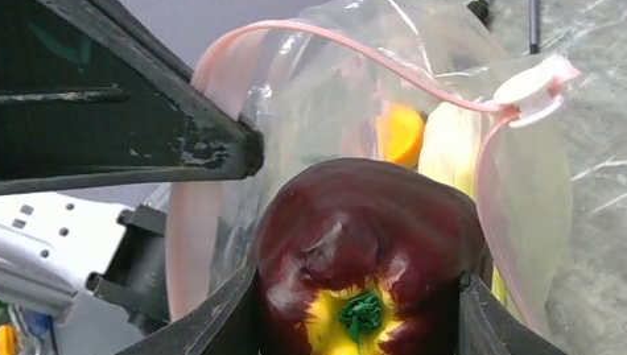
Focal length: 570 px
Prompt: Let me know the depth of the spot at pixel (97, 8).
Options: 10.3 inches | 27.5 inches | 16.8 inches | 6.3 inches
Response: 6.3 inches

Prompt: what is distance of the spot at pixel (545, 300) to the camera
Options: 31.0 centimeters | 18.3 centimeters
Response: 31.0 centimeters

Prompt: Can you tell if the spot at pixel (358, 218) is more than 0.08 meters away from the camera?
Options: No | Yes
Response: Yes

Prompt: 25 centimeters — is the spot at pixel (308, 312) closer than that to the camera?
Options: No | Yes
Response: Yes

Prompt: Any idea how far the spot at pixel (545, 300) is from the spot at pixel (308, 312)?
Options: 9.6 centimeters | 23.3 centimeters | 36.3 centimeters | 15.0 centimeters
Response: 23.3 centimeters

